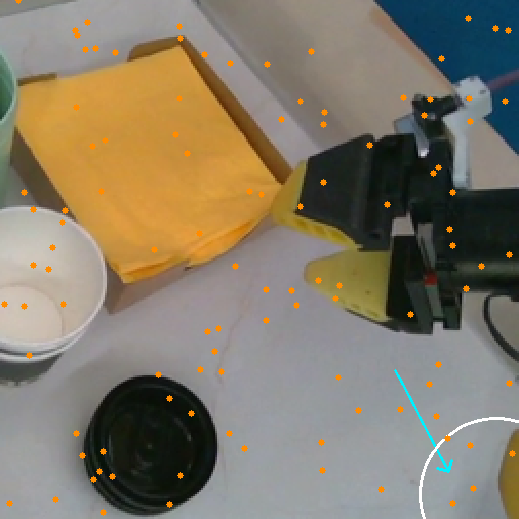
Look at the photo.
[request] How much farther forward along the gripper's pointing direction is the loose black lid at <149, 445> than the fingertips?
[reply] About 9.1 inches
